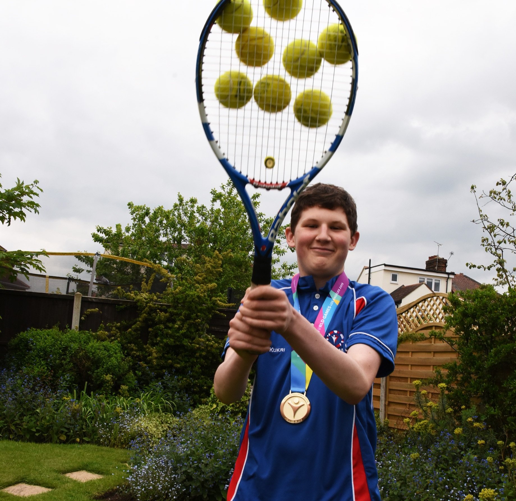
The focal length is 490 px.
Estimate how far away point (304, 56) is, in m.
1.867
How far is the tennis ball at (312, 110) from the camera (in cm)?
186.3
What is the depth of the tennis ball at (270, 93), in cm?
184.5
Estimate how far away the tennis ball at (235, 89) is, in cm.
183.8
